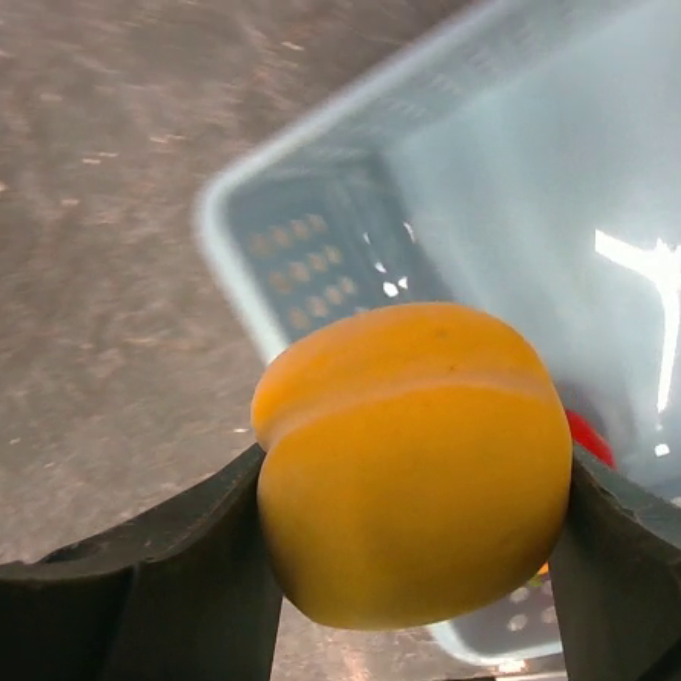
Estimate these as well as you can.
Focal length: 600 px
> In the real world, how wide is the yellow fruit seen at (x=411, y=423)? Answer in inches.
2.2 inches.
